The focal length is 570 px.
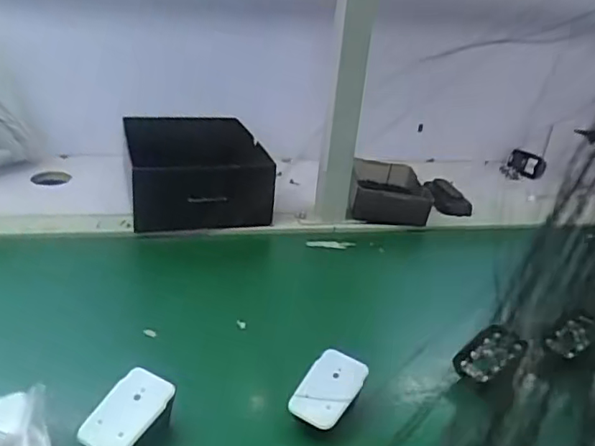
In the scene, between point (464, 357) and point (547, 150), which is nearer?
point (464, 357)

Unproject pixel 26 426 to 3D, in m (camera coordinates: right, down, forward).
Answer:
(-0.171, 0.129, 0.360)

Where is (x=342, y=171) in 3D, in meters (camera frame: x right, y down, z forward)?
(0.120, -0.137, 1.523)

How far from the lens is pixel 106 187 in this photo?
93.7 cm

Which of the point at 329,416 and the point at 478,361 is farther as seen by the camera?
the point at 478,361

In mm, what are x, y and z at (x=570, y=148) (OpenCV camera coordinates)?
(551, -150, 1150)

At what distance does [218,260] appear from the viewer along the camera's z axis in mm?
741

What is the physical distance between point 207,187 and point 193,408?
30.0cm

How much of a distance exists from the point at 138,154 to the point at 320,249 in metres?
0.282

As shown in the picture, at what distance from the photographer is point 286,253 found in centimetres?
76.5

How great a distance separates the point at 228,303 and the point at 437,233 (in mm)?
321

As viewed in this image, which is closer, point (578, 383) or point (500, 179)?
point (578, 383)

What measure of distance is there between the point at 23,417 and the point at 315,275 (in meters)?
0.453

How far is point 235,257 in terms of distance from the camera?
74.8 cm

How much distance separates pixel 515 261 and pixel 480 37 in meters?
0.402

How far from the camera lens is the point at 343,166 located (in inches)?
59.13

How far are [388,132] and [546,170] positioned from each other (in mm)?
355

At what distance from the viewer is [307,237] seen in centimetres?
78.2

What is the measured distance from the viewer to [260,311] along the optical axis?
2.537 feet

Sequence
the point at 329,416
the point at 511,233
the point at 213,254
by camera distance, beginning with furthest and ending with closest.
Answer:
the point at 511,233 → the point at 213,254 → the point at 329,416

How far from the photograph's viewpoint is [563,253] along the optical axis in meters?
0.880

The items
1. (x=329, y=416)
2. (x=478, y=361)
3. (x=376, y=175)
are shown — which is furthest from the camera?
(x=376, y=175)

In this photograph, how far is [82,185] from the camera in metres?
0.935
